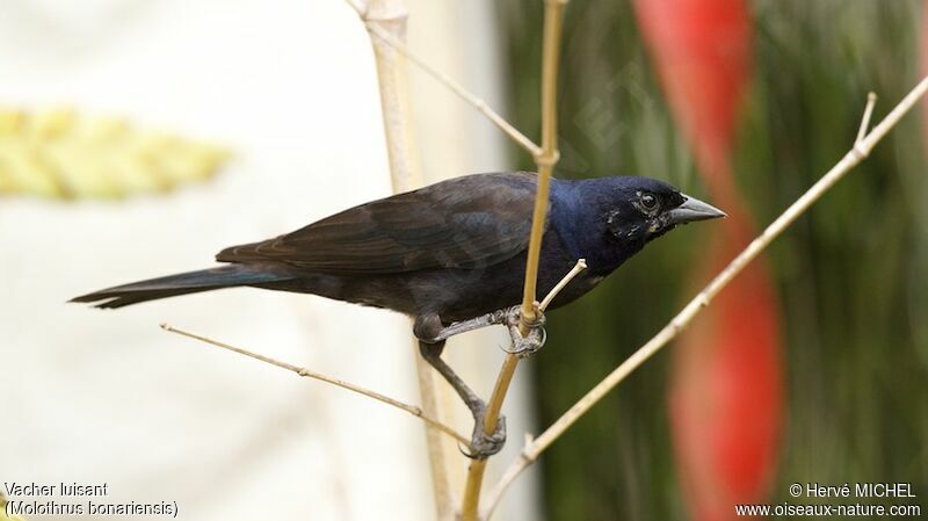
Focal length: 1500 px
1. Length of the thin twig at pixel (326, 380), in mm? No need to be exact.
93 mm
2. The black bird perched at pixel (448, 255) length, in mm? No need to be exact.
200 mm
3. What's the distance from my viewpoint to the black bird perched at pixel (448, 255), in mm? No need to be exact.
465 mm
